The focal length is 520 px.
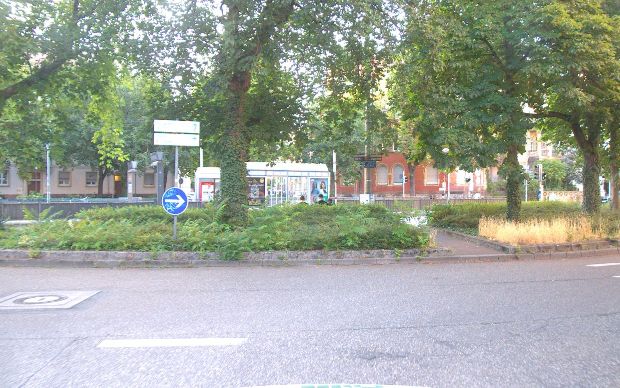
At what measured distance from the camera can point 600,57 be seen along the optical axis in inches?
523

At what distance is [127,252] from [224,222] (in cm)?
276

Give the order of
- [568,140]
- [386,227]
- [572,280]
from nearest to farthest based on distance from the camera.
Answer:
[572,280] < [386,227] < [568,140]

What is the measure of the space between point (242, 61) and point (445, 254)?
20.3 feet

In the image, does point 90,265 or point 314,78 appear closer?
point 90,265

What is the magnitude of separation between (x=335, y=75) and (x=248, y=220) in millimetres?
6097

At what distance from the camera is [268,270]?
34.1 feet

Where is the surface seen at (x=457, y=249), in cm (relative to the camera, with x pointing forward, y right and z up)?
(1307, 358, -139)

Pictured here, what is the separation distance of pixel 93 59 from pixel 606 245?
14.9 metres

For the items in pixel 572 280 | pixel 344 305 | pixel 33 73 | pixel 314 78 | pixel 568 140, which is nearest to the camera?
pixel 344 305

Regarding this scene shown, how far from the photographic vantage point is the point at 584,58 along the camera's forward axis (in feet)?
42.7

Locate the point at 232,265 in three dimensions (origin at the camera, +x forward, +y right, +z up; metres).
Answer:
(11.20, -1.77, -1.53)

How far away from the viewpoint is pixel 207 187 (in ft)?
119

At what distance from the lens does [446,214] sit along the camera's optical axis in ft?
61.3

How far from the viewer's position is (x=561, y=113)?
19577mm

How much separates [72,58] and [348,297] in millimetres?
9772

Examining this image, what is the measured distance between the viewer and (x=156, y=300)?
7351 mm

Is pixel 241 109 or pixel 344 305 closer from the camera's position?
pixel 344 305

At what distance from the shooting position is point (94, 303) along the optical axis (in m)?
7.23

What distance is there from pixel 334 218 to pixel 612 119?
987 centimetres

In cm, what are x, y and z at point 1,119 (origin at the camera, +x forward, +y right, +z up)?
(1443, -868, 189)

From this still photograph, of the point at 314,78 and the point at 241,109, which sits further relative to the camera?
the point at 314,78

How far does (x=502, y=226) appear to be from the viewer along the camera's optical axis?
1421 cm
